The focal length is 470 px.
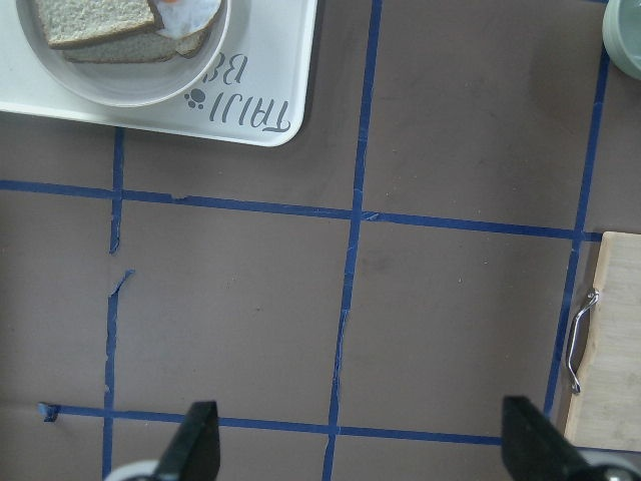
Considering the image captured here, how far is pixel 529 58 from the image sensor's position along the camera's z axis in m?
0.47

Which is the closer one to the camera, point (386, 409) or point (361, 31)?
point (361, 31)

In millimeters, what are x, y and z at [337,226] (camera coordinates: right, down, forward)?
(15, -14, 483)

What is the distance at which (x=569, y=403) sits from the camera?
515mm

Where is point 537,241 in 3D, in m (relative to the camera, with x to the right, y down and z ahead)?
(0.226, 0.000, 0.491)

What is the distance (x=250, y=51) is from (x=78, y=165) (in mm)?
207

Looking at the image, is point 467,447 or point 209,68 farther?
point 467,447

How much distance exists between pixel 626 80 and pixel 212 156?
427mm

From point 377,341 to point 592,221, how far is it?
0.852 ft

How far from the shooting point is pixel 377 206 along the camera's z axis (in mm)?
481

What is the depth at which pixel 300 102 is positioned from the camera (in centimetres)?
45.8

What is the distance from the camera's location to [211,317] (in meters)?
0.49

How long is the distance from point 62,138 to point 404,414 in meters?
0.46

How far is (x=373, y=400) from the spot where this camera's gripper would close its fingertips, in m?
0.37

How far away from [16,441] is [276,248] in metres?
0.35

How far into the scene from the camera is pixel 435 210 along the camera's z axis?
19.03 inches

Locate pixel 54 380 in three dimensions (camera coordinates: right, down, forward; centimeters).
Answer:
(-28.2, 14.7, 48.8)

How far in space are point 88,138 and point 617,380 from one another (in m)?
0.61

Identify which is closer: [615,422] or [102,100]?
[102,100]

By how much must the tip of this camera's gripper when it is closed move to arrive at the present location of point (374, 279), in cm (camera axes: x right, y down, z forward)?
(4.3, -1.7, 33.1)

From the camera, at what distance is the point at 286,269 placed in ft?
1.60

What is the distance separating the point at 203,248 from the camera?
479mm

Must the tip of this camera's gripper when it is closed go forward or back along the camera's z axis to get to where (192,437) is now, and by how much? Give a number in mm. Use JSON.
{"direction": "back", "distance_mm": 38}

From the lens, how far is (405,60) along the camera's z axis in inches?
18.19

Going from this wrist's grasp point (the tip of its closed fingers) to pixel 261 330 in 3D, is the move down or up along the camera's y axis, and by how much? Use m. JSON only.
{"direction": "down", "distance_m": 0.037}
